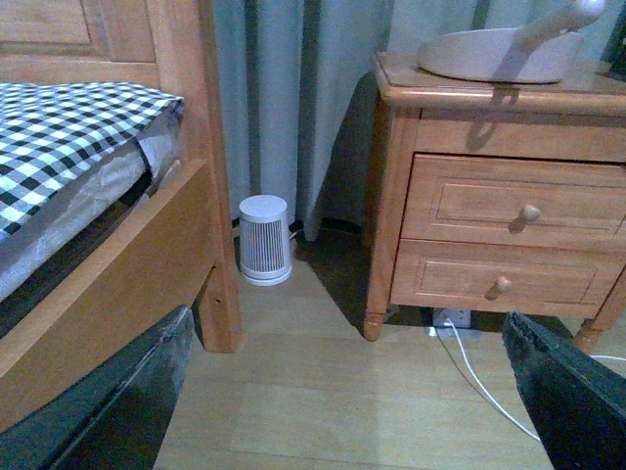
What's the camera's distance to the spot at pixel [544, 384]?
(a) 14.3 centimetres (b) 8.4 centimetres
(b) 8.4 centimetres
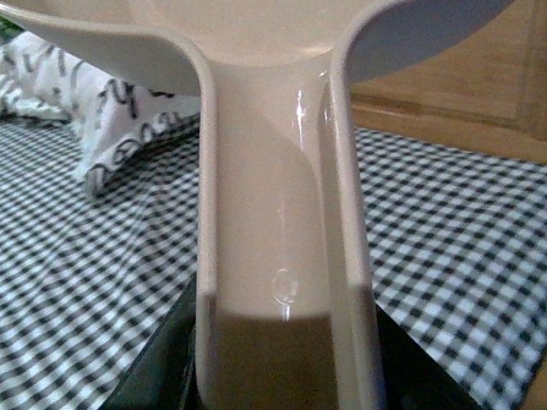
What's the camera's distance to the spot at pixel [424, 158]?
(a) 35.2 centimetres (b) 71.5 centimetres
(b) 71.5 centimetres
